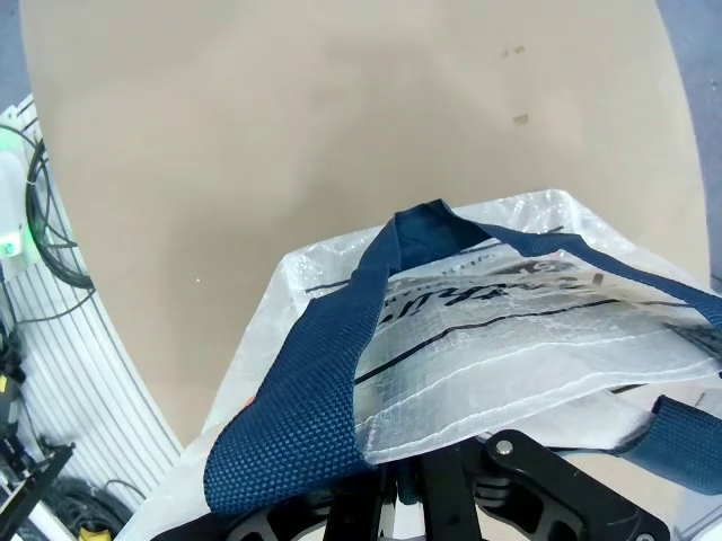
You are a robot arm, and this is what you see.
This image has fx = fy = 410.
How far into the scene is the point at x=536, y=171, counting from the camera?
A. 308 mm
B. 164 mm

A.

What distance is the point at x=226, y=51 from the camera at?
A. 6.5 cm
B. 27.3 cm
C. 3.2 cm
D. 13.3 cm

B.

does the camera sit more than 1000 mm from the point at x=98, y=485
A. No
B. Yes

A.

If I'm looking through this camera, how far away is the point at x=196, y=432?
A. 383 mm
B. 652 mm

A.

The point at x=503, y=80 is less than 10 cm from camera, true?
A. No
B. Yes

A.

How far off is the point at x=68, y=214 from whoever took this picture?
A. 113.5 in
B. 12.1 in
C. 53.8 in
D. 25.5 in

B.

